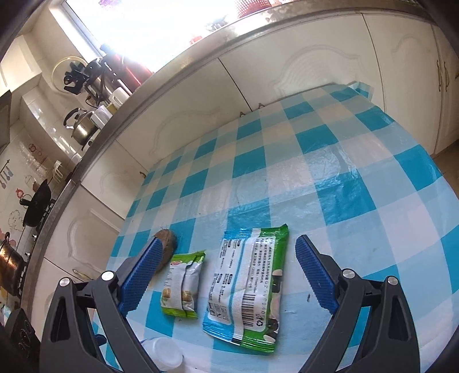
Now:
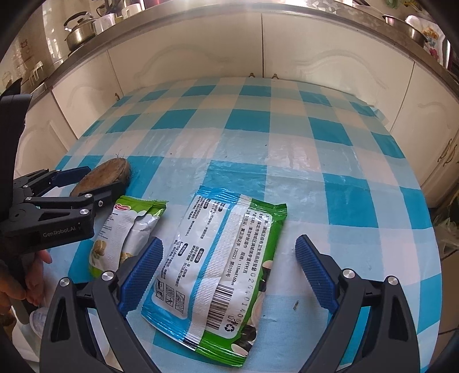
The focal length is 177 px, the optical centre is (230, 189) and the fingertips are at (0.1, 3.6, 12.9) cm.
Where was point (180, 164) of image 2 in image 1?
[208, 219]
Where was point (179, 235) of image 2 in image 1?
[216, 269]
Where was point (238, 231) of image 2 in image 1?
[252, 255]
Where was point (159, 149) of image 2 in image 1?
[191, 212]
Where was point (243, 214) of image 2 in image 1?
[253, 243]
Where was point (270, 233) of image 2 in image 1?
[275, 250]
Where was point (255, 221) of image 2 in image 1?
[262, 245]
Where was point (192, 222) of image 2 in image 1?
[222, 258]
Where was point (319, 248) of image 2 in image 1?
[320, 249]
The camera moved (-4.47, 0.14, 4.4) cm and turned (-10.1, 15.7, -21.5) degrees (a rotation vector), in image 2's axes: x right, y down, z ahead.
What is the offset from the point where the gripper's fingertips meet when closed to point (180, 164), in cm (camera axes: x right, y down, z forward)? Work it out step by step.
In image 1: (208, 219)
Lens distortion: small
With the camera's turn undone = (208, 219) rotated by (10.1, -15.7, 21.5) degrees = (153, 169)
Parallax in x = 153 - 180 = -27 px
Pixels from centre = 153 - 230 = -77 px
Depth = (focal length × move right - pixels from centre × move ahead) / parallax = (177 × (-4.47) - (-77) × 4.4) / (-27) = (-791.19 - (-338.8)) / (-27) = -452.39 / (-27) = 16.8 cm
Right of the camera ≈ -4.9 cm
Down from the camera ≈ -2.5 cm
From the fingertips = (right, down, depth) - fingertips = (-4.9, -2.5, 16.8) - (0.1, 3.6, 12.9) = (-5.0, -6.1, 3.9) cm
Between the fingers? no
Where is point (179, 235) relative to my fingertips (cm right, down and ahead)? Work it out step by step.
In image 1: (216, 269)
Lens distortion: small
With the camera's turn undone = (216, 269) rotated by (10.1, -15.7, 21.5) degrees = (144, 219)
Parallax in x = 144 - 179 = -35 px
Pixels from centre = 144 - 230 = -86 px
Depth = (focal length × move right - pixels from centre × move ahead) / parallax = (177 × (-4.47) - (-86) × 4.4) / (-35) = (-791.19 - (-378.4)) / (-35) = -412.79 / (-35) = 11.8 cm
Right of the camera ≈ -3.6 cm
Down from the camera ≈ 3.2 cm
From the fingertips = (right, down, depth) - fingertips = (-3.6, 3.2, 11.8) - (0.1, 3.6, 12.9) = (-3.7, -0.4, -1.1) cm
Between the fingers? maybe
